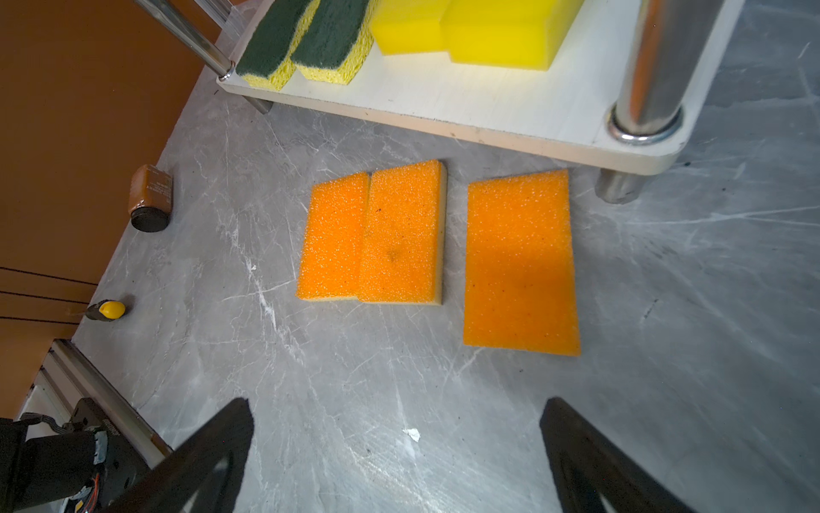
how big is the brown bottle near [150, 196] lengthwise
around 4.4 in
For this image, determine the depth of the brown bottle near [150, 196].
It's roughly 17.8 in from the lens.
